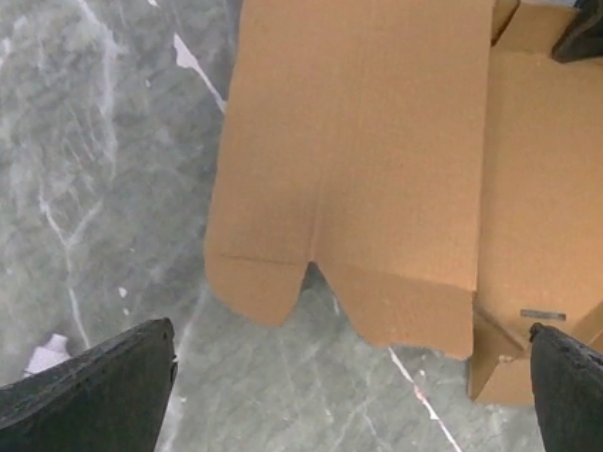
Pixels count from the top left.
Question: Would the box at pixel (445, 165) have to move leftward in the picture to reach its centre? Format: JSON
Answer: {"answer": "yes"}

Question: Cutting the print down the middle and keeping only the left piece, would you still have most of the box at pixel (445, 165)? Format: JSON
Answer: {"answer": "no"}

